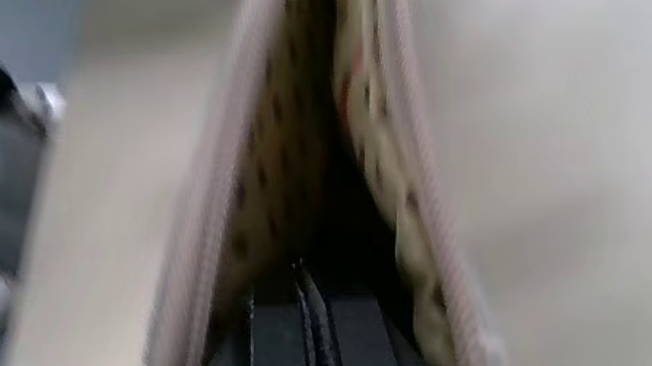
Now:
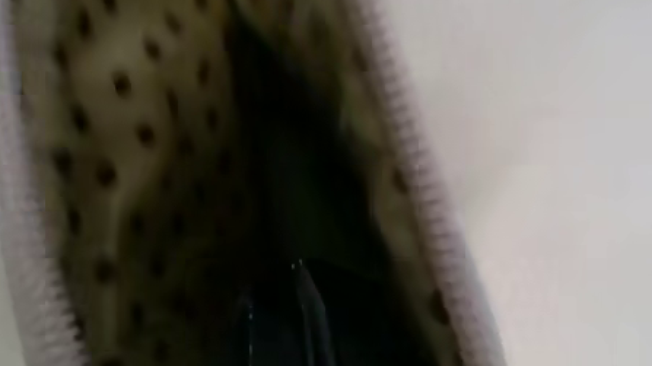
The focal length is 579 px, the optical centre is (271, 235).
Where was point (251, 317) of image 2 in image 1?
on the gripper
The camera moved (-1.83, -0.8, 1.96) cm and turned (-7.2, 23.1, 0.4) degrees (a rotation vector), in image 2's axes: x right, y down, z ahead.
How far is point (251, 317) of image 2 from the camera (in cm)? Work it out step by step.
In image 1: it moves with the camera, so can't triangulate
Estimated depth: about 7.3 cm
